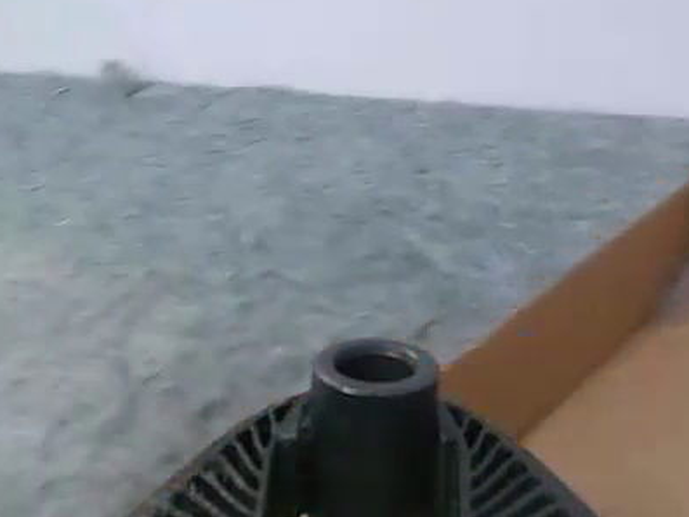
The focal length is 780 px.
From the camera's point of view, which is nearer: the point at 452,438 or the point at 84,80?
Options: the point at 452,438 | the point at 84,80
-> the point at 452,438
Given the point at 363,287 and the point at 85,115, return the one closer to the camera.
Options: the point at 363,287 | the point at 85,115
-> the point at 363,287
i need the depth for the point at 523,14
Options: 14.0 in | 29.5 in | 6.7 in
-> 14.0 in
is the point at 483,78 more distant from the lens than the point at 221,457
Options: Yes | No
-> Yes
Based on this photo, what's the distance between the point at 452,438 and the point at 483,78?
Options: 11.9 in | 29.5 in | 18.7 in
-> 11.9 in
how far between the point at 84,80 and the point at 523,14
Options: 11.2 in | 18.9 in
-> 11.2 in
